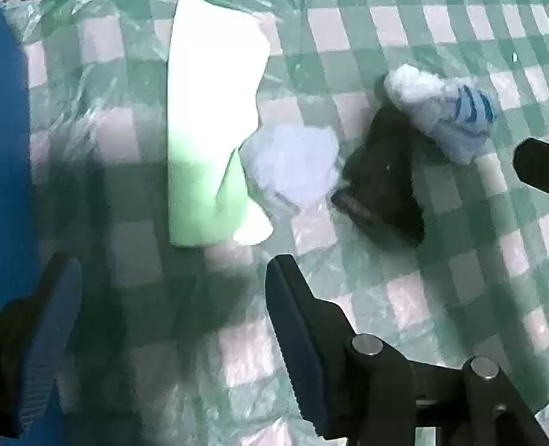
is the point at x=97, y=217 nearer to camera compared to the point at x=440, y=350
=> yes
Determine whether the point at x=57, y=130 is positioned at a distance of less than 0.1 m from the camera.
=> no
What's the length of the vector from the point at x=71, y=407 to the point at x=195, y=296 (metres)? No need to be exact.
=> about 0.10 m
